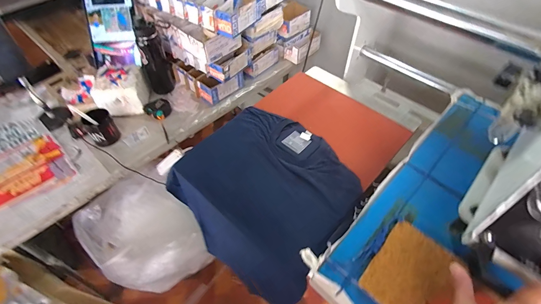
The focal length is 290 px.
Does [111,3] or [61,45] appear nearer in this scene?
[111,3]

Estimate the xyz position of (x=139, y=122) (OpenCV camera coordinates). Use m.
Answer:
(-0.472, -0.106, 1.044)

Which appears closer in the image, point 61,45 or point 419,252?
point 419,252

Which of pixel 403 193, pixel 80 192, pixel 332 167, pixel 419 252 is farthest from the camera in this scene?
pixel 80 192

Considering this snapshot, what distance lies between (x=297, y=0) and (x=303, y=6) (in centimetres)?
3.7

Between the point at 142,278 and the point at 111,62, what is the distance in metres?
0.80

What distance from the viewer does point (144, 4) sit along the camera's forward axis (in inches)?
41.40

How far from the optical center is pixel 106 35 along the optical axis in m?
1.05

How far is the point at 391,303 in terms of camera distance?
1.388 ft

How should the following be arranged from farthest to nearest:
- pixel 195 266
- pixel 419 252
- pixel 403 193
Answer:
pixel 195 266
pixel 403 193
pixel 419 252

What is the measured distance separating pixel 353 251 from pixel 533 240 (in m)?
0.23

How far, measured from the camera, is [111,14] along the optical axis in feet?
3.41

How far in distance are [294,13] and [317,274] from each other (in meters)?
1.14

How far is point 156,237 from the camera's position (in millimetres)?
1052

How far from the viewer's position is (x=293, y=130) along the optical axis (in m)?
0.81

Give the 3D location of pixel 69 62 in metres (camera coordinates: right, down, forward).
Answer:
(-0.939, -0.419, 1.356)

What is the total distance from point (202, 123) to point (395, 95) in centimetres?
74.0

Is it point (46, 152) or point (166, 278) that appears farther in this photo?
point (166, 278)

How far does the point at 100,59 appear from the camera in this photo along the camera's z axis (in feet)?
3.46

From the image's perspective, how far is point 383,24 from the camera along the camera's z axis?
107.5cm

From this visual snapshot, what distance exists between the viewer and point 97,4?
3.320ft

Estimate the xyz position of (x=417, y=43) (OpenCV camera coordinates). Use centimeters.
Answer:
(53.1, -39.2, 104.7)

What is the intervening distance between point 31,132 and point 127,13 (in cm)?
53.0
